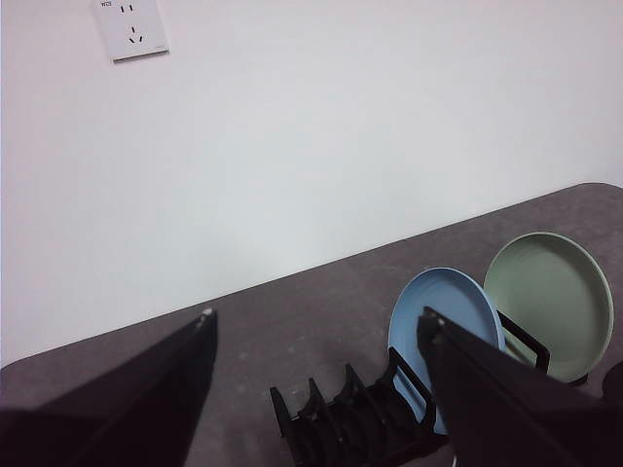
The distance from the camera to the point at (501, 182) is 1.012 metres.
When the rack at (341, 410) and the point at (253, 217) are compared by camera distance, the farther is the point at (253, 217).
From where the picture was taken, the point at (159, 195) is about 0.783 metres away.
